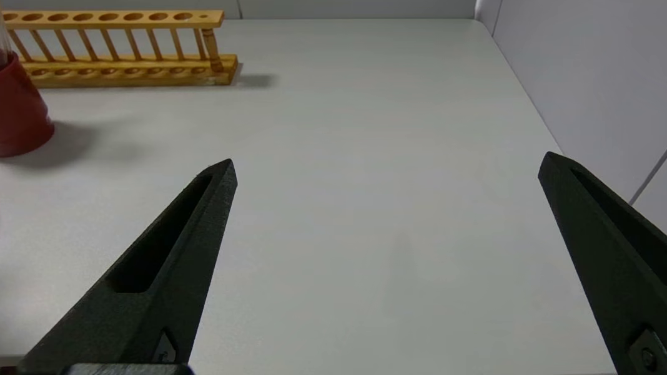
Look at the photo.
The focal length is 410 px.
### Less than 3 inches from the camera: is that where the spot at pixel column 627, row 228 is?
nope

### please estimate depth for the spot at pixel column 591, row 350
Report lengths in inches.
Around 11.1 inches.

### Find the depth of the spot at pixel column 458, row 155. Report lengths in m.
About 0.451 meters.

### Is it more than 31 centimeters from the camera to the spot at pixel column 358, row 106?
yep

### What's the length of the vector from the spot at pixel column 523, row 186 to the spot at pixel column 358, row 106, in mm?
228 millimeters

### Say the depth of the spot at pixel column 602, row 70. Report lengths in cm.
I'd say 39.4 centimeters.

